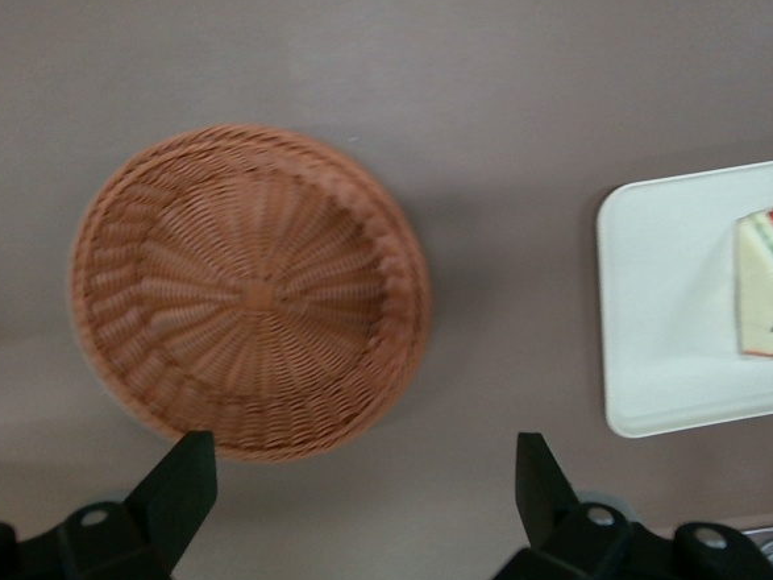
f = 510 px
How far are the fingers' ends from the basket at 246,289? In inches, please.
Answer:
The fingertips are 12.8in from the basket at 246,289.
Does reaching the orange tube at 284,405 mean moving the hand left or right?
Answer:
I can't tell, because I don't see any orange tube.
